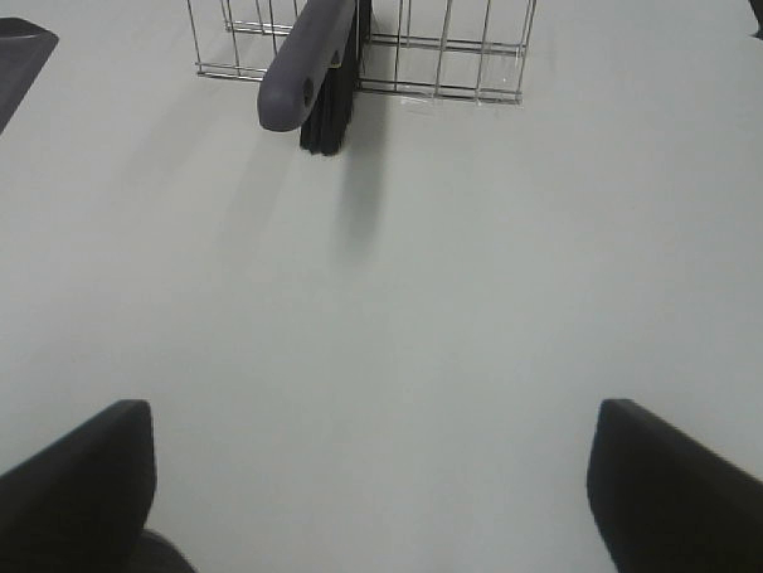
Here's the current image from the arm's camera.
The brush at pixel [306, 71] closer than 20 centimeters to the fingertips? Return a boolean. False
